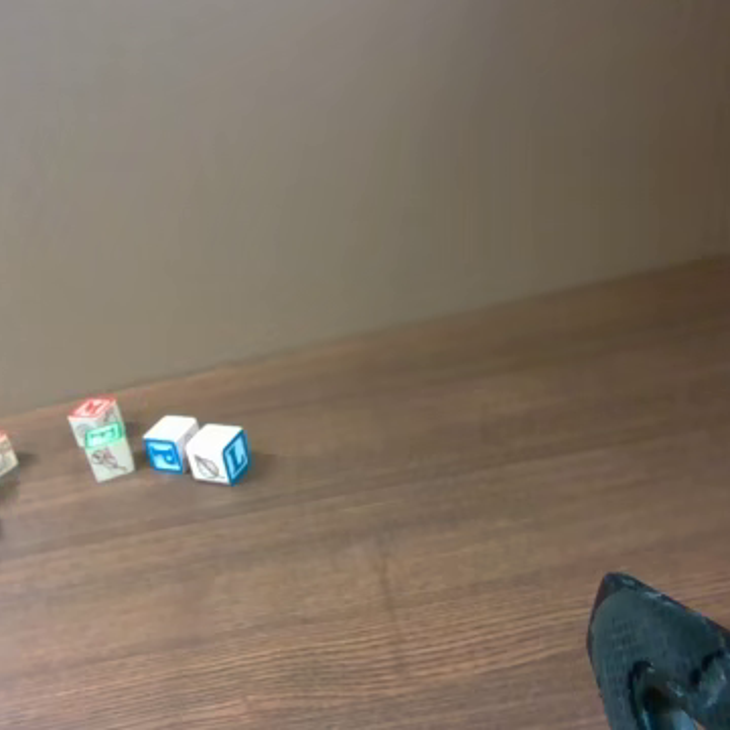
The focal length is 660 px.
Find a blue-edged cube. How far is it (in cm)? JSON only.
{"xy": [169, 436], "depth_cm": 47.7}
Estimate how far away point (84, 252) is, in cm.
58.4
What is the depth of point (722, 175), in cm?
60.5
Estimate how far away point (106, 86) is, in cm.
52.9
